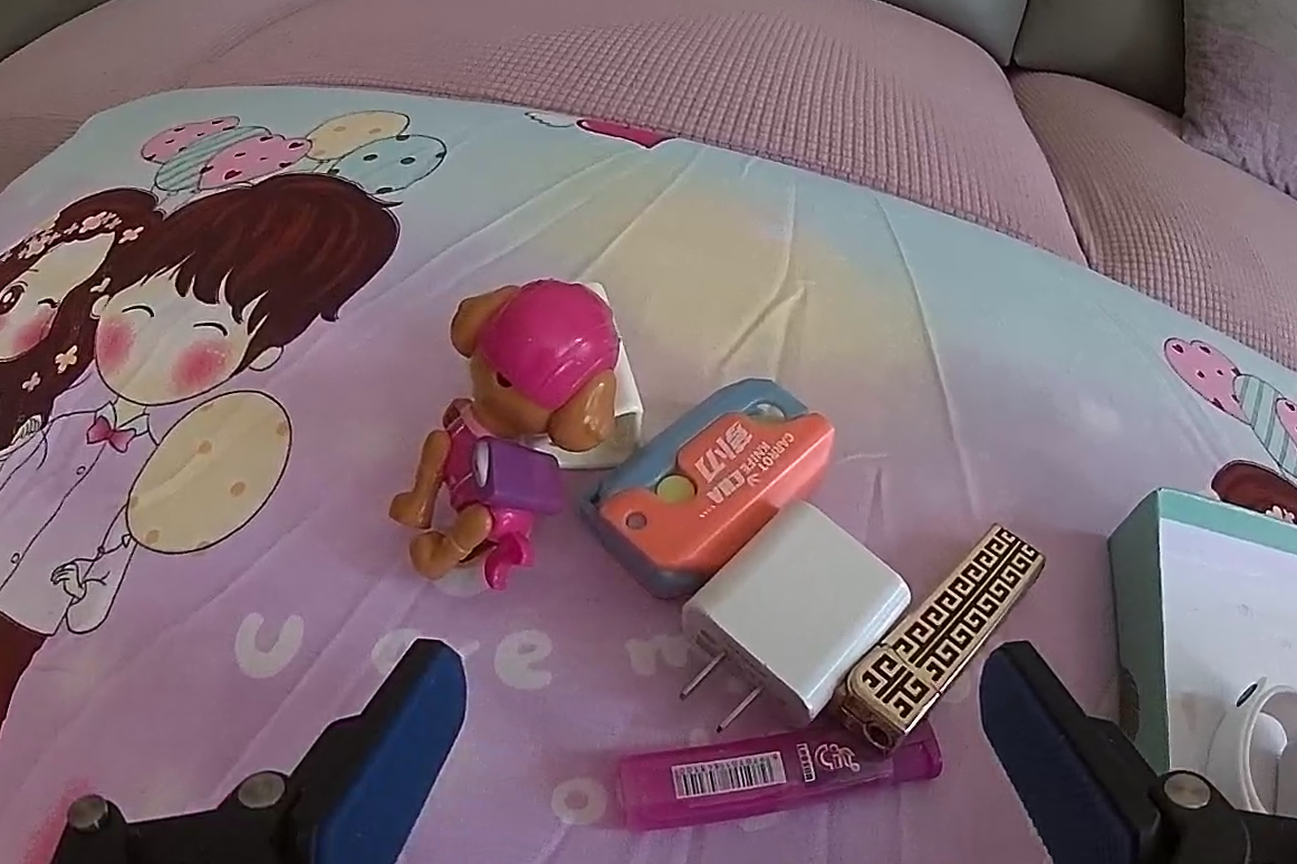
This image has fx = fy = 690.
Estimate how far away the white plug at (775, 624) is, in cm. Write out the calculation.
Real size ≈ 3.9 cm
Edges: (715, 575), (840, 678)
Size in the image = √((840 − 715)² + (678 − 575)²) = 162 px
Depth = focal length × real size / size in the image = 690 × 3.9 / 162 = 16.6 cm
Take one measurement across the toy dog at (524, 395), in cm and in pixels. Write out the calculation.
Real size ≈ 7.2 cm
Edges: (469, 561), (563, 282)
Size in the image = √((563 − 469)² + (561 − 282)²) = 294 px
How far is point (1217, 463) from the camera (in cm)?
24.4
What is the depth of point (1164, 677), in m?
0.149
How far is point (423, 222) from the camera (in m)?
0.255
